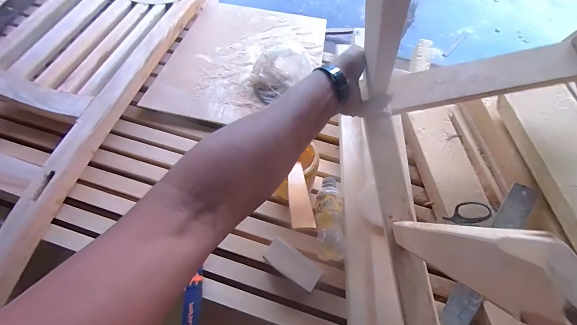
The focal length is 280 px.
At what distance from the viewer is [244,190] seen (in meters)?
0.28

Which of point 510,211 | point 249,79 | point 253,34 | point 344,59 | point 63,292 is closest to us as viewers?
point 63,292

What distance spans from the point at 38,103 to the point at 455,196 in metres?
1.01

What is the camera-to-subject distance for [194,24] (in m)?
0.82

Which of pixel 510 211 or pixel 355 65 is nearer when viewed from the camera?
pixel 355 65

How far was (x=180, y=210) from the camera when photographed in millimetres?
236

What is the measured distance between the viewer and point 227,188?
261 millimetres

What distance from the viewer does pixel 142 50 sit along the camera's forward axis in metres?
0.70

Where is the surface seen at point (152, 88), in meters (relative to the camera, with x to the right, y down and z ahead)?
(-0.356, -0.195, 0.725)

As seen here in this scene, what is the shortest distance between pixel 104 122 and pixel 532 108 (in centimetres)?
90.8

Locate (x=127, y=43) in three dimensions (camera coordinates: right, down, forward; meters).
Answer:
(-0.424, -0.314, 0.730)

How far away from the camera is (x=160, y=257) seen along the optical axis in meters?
0.21

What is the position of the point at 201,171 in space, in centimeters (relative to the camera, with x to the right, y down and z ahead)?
(-8.0, 0.8, 25.3)

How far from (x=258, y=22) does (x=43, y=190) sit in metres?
0.67

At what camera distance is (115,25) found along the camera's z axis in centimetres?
81.9

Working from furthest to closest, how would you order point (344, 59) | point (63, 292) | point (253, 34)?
point (253, 34) → point (344, 59) → point (63, 292)

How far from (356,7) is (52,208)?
244.0 cm

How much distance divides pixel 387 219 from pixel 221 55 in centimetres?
61.4

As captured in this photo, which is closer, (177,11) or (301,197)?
(301,197)

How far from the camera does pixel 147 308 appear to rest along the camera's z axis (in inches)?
7.32

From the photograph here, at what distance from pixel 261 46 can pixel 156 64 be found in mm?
287

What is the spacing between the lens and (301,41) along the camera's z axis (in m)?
0.80

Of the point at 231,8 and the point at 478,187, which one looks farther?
the point at 231,8
